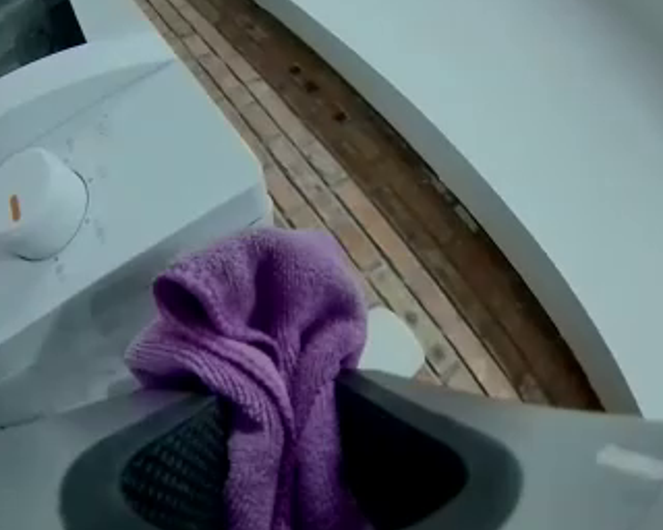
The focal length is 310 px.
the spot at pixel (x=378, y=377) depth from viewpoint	0.10 m
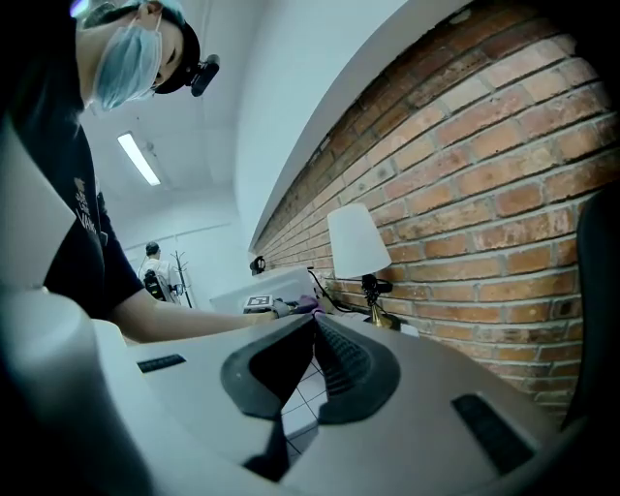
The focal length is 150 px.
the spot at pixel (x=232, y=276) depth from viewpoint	2.81 m
